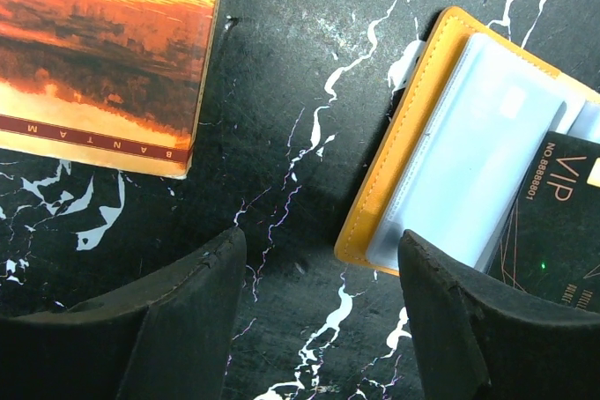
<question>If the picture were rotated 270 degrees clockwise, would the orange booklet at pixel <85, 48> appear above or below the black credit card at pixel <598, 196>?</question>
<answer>below</answer>
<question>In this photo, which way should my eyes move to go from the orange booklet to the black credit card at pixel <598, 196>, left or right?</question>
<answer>right</answer>
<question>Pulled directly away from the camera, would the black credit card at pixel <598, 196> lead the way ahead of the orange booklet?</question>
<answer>yes</answer>
